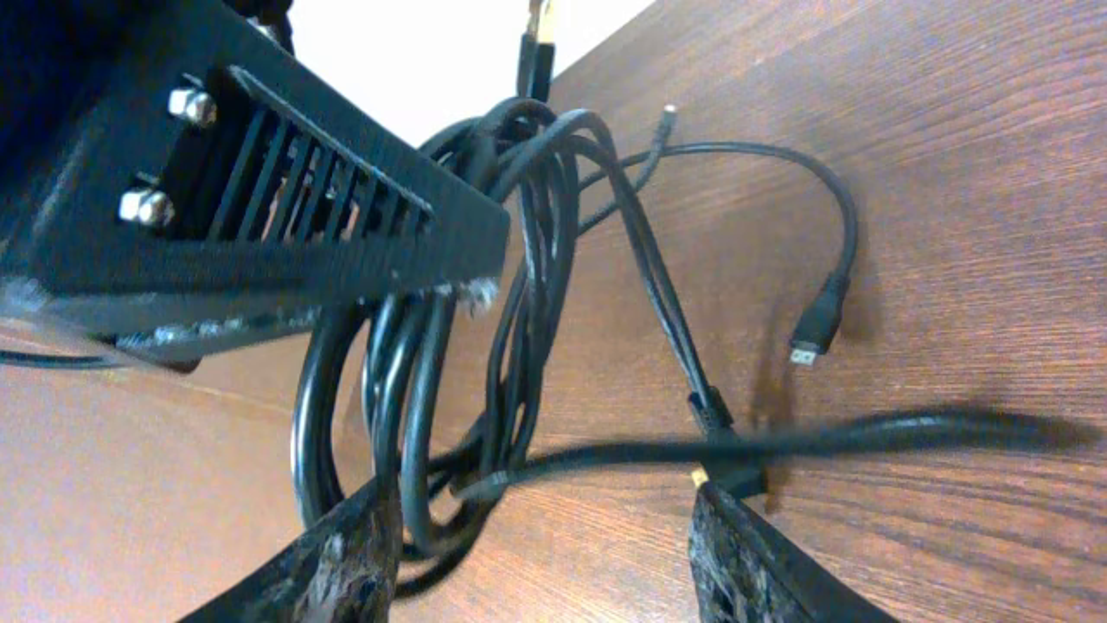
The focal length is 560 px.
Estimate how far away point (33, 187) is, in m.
0.081
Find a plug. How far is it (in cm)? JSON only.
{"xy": [817, 327], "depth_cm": 24.7}
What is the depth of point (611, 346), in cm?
37.4
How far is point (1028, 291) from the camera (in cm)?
19.4
